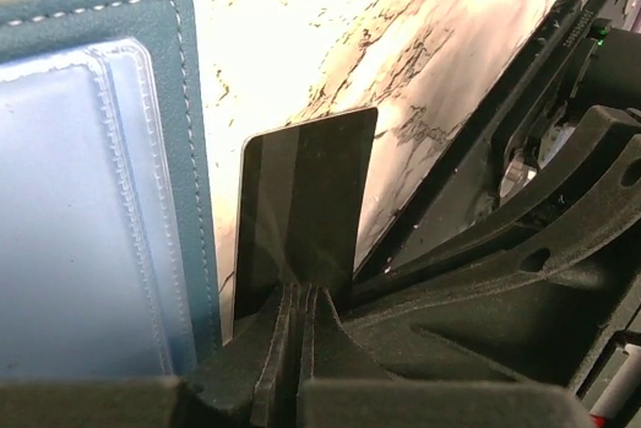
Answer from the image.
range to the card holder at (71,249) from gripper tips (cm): 8
